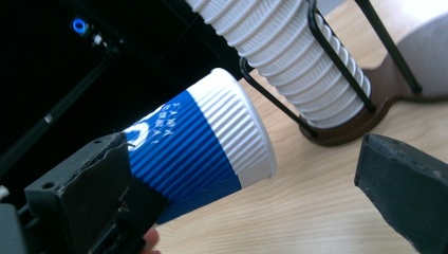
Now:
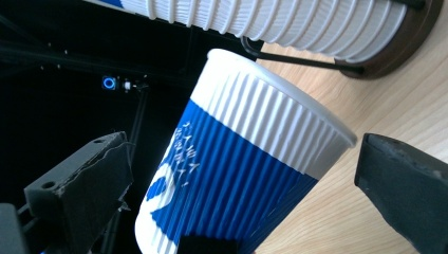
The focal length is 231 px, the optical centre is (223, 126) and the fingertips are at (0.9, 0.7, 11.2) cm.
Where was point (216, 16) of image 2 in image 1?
[235, 29]
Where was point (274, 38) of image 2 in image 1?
[267, 73]
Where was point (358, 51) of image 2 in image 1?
[319, 118]
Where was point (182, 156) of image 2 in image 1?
[162, 122]
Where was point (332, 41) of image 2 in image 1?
[306, 101]
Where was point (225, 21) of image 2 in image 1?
[239, 38]
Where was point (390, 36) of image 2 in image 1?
[345, 119]
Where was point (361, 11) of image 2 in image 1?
[336, 91]
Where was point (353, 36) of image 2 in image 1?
[322, 105]
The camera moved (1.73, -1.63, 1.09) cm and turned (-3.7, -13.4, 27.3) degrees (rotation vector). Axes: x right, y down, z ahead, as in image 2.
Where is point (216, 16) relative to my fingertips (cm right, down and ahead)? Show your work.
In image 1: (235, 29)
Lens distortion: small
With the camera's turn undone = (235, 29) rotated by (3.7, 13.4, -27.3) degrees = (237, 2)
Disparity in x = 237 - 216 = 21 px
Pixels from centre = 237 - 223 = 14 px
Depth = (focal length · move right - pixels from centre · move ahead) / disparity = (231 · 1.73 - 14 · 1.09) / 21 = (399.63 - 15.26) / 21 = 384.37 / 21 = 18.3 cm
Right of the camera = (x - centre x) · depth / focal length = (216 - 223) · 18.3 / 231 = -0.6 cm
Down from the camera = (y - centre y) · depth / focal length = (16 - 126) · 18.3 / 231 = -8.7 cm
From the fingertips = (right, down, depth) - fingertips = (-0.6, -8.7, 18.3) - (0.9, 0.7, 11.2) = (-1.5, -9.4, 7.1) cm
Would closing now pinch that exact spot? no
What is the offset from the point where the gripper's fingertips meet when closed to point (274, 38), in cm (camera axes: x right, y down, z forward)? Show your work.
In image 1: (267, 73)
Lens distortion: small
With the camera's turn undone = (267, 73) rotated by (3.7, 13.4, -27.3) degrees = (290, 25)
Disparity in x = 290 - 274 = 16 px
Pixels from centre = 290 - 223 = 67 px
Depth = (focal length · move right - pixels from centre · move ahead) / disparity = (231 · 1.73 - 67 · 1.09) / 16 = (399.63 - 73.03) / 16 = 326.6 / 16 = 20.4 cm
Right of the camera = (x - centre x) · depth / focal length = (274 - 223) · 20.4 / 231 = 4.5 cm
Down from the camera = (y - centre y) · depth / focal length = (38 - 126) · 20.4 / 231 = -7.8 cm
From the fingertips = (right, down, depth) - fingertips = (4.5, -7.8, 20.4) - (0.9, 0.7, 11.2) = (3.6, -8.5, 9.2) cm
Would closing now pinch that exact spot? no
